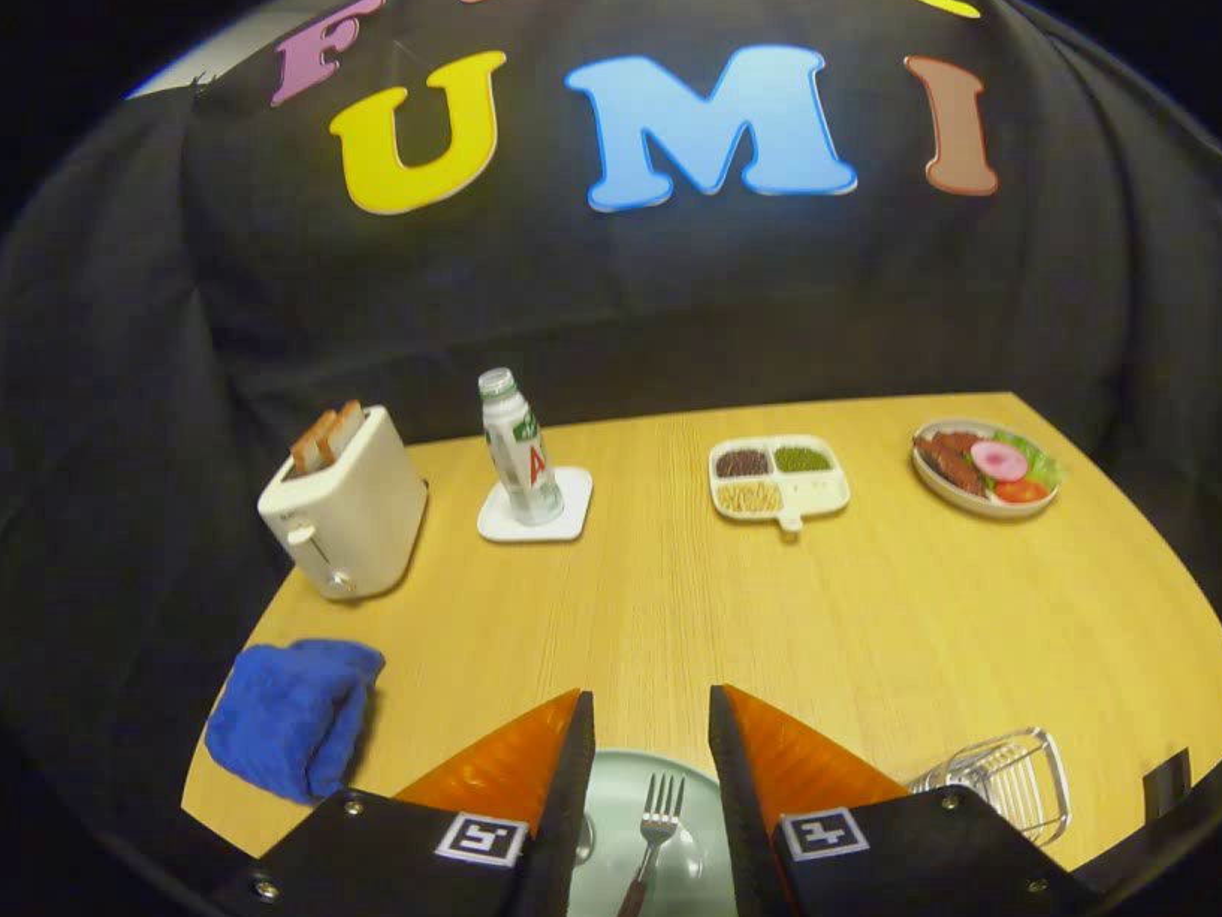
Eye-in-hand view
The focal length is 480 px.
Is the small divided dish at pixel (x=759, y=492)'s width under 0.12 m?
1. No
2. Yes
1
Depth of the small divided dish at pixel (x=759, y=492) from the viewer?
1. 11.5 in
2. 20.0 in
2
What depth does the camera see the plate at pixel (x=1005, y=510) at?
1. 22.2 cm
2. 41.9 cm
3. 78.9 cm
2
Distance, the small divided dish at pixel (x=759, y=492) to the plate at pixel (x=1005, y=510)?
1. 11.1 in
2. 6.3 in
1
